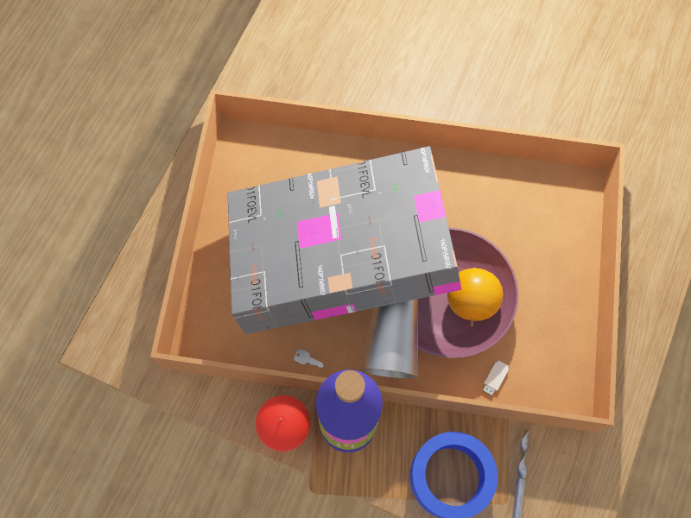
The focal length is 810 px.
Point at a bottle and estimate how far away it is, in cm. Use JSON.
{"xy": [348, 410], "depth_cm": 87.1}
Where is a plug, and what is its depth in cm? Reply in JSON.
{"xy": [495, 377], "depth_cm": 111.0}
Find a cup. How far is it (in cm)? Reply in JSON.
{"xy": [392, 341], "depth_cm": 102.1}
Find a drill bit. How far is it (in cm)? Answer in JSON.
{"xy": [521, 477], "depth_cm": 106.8}
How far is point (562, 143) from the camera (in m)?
1.167
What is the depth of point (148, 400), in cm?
111.0
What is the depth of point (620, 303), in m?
1.156
